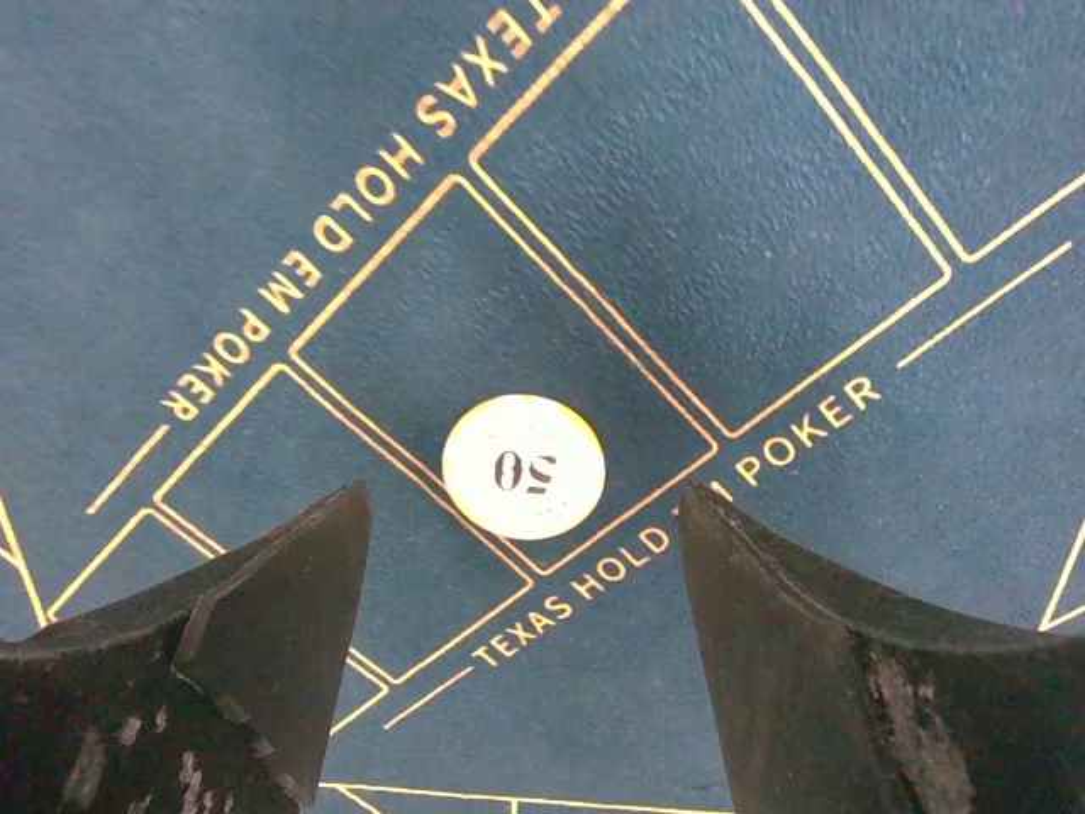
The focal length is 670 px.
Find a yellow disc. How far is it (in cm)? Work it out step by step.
Position in the image: (521, 462)
Edges: (443, 467), (604, 467)
Size in the image = 604 - 443 = 161 px
Actual size ≈ 4.1 cm
Depth = focal length · actual size / size in the image = 670 · 4.1 / 161 = 17.1 cm
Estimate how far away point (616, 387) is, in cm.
15.8
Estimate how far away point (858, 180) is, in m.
0.136
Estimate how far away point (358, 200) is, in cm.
14.5
